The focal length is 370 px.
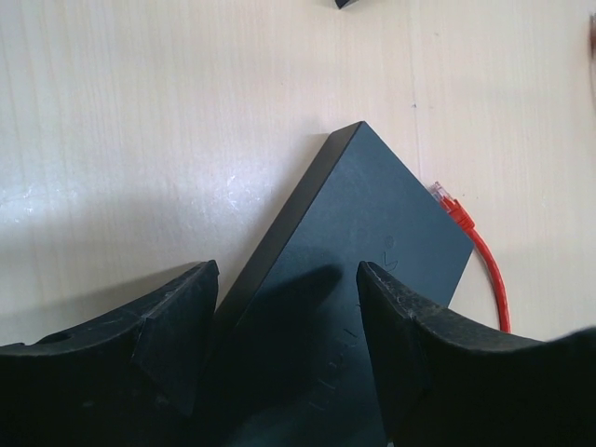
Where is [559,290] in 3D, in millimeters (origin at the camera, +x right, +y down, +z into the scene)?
(212, 50, 296)

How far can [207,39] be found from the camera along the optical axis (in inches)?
5.99

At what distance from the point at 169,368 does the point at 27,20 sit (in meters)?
0.124

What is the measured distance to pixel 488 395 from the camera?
53mm

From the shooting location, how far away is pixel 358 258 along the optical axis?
0.530 ft

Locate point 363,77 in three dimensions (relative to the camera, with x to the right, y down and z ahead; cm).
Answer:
(3.4, -8.1, 19.4)

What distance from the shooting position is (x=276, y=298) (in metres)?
0.142

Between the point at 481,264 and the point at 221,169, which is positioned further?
the point at 481,264

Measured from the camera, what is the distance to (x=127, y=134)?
0.137m

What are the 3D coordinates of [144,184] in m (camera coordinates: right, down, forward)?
(-0.060, -0.017, 0.140)

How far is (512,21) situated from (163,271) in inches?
11.65

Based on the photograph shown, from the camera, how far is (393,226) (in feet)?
0.562

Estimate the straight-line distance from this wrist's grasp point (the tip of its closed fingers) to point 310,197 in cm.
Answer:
3.1

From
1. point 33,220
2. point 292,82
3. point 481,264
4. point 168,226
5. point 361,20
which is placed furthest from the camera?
point 481,264

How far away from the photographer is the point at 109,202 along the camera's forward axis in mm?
134

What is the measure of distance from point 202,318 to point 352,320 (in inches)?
2.56

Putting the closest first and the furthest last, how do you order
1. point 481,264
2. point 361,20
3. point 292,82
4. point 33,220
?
point 33,220, point 292,82, point 361,20, point 481,264

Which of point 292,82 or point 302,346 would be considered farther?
point 292,82

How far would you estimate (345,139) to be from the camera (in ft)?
0.538

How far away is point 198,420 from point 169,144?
10.4cm

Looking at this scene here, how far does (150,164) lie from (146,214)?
2.0cm

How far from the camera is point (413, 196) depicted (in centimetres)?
17.7

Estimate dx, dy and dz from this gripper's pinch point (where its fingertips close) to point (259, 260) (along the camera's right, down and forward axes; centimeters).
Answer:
(-1.1, -0.3, 0.3)

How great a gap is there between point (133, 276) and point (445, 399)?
0.116 meters

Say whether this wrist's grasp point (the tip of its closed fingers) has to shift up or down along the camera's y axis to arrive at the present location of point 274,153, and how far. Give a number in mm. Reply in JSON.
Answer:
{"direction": "up", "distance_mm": 51}

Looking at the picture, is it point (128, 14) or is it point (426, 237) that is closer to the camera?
point (128, 14)

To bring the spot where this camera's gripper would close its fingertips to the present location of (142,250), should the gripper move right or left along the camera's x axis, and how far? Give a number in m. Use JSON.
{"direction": "left", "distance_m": 0.055}
